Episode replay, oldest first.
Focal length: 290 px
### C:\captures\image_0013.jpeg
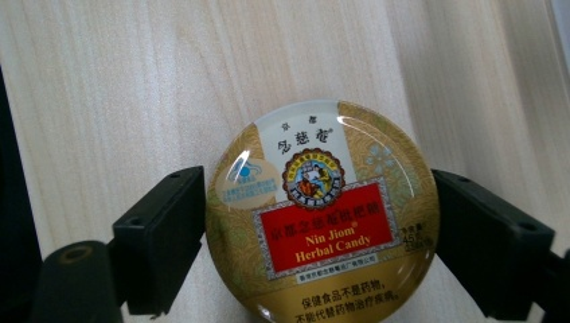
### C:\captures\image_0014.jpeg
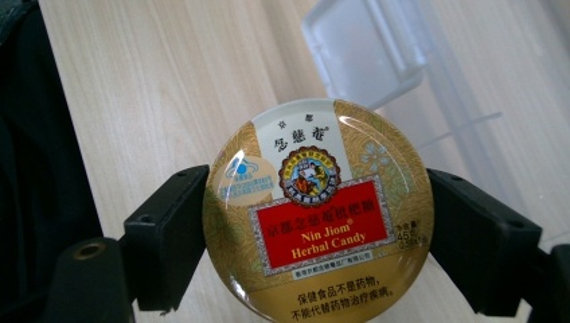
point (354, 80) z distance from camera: 6 in.
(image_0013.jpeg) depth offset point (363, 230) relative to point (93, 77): -1 in.
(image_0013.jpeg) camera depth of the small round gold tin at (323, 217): 3 in.
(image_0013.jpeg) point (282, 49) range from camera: 4 in.
